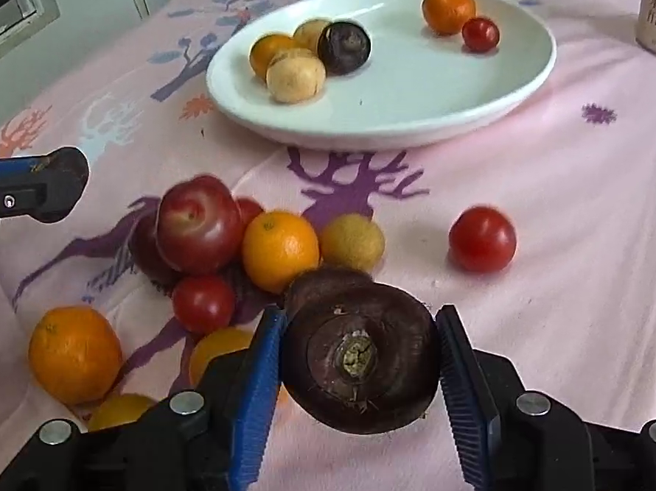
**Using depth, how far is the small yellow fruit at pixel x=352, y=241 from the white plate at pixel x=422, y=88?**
15.2 centimeters

